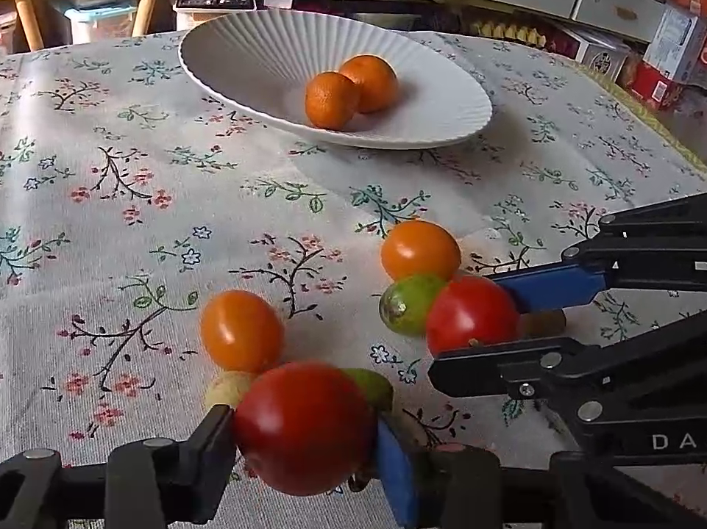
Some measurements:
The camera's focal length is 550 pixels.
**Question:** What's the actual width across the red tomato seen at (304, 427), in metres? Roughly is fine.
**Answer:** 0.04 metres.

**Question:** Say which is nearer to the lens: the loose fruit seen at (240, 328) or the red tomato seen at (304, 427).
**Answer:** The red tomato.

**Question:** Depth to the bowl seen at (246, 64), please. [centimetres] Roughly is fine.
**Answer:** 36 centimetres.

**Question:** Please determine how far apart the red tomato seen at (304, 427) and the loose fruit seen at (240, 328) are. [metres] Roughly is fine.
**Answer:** 0.07 metres.

